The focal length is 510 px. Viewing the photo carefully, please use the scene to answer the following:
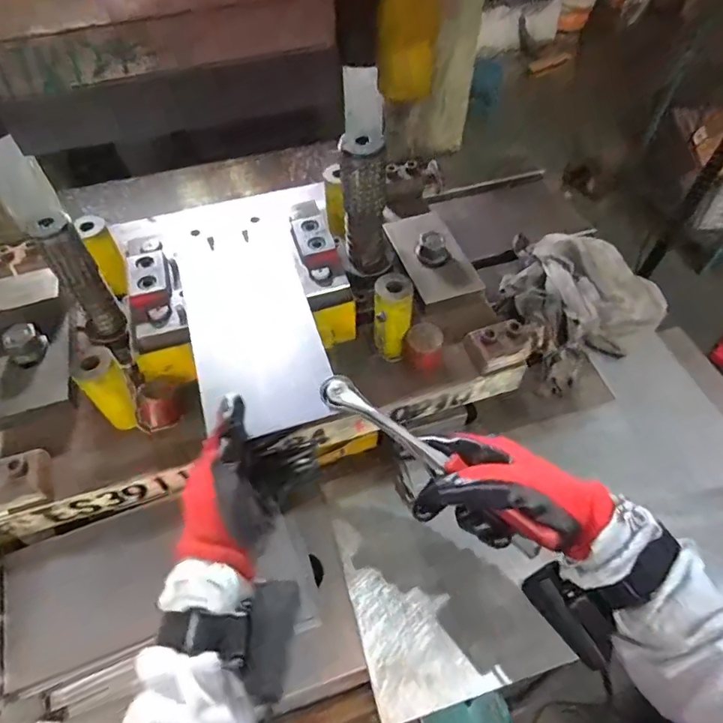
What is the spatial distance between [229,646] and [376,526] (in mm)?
283

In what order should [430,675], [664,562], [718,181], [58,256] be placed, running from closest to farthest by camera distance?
[664,562] < [58,256] < [430,675] < [718,181]

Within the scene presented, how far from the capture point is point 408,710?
0.51 metres

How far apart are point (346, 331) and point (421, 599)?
310mm

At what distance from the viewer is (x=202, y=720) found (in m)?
0.30

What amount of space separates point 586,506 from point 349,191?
1.186 ft

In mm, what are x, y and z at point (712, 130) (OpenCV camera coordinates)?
(1149, -754, 1684)

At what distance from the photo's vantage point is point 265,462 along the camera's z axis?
505 millimetres

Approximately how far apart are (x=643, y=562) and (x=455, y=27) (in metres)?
0.85

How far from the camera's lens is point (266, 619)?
1.124ft

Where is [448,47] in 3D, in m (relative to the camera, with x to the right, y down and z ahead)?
(0.147, -0.533, 0.874)

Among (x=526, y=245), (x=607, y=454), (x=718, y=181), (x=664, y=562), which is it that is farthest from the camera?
(x=718, y=181)

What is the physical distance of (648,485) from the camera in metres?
0.66

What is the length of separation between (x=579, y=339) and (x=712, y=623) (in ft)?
1.48

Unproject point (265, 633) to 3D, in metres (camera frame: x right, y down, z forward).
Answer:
(-0.063, 0.179, 0.338)

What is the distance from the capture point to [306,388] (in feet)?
1.55

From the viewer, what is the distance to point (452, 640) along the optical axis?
0.55 meters

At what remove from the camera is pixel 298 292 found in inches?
21.14

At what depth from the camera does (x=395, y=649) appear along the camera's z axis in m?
0.54

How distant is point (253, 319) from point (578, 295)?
474mm

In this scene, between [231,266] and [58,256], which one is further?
[231,266]

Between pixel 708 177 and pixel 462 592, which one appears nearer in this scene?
pixel 462 592
